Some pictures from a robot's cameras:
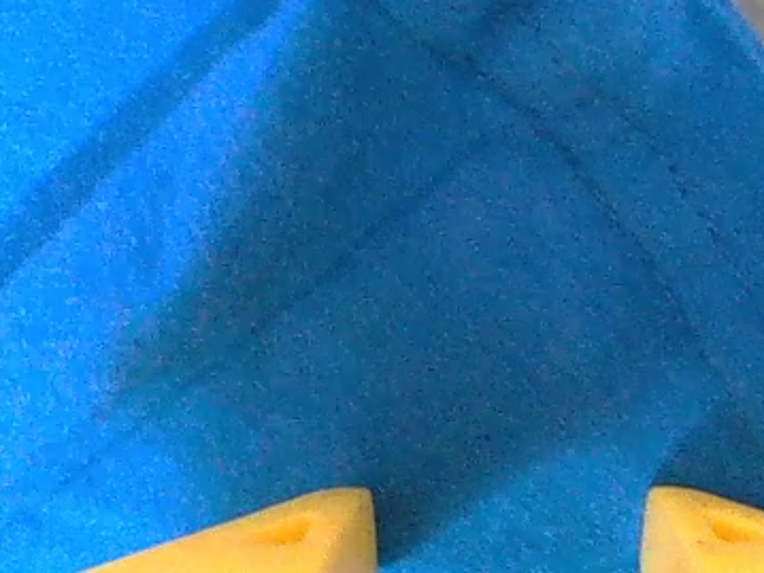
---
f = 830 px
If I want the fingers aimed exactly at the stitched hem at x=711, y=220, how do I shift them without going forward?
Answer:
Correction is 2.0 cm right and 3.5 cm up.
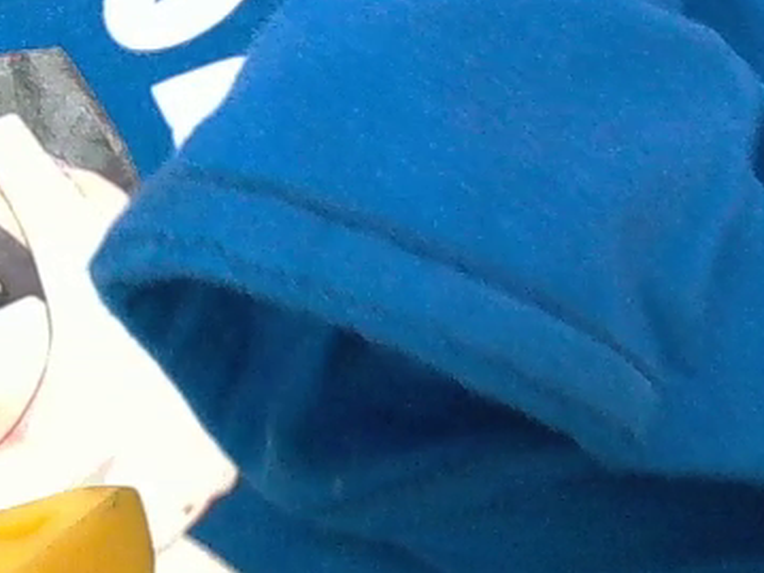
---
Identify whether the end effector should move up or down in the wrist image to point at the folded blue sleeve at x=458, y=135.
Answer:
Nudge it up.
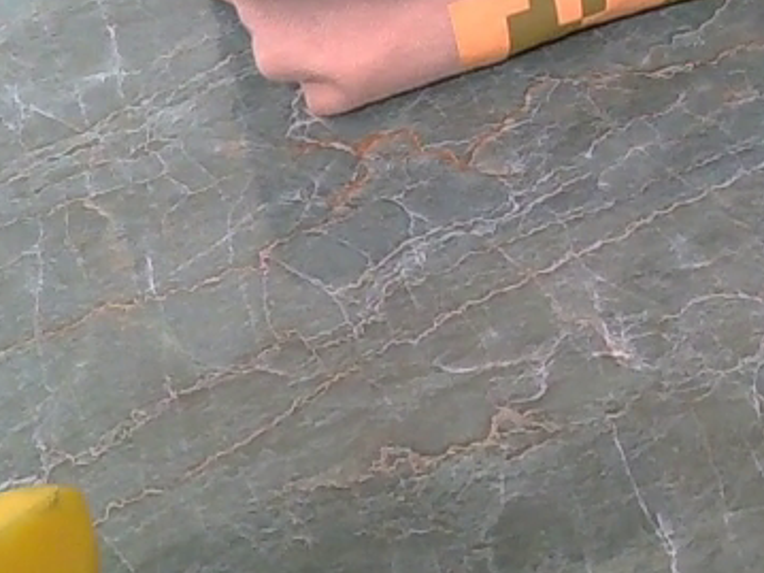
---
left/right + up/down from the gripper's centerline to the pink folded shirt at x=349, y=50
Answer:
Jog 3.8 cm left and 2.0 cm up.
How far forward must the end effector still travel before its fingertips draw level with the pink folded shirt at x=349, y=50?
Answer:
12.9 cm.
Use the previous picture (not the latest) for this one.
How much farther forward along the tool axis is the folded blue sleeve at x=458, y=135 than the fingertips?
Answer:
Close to 1.8 cm.
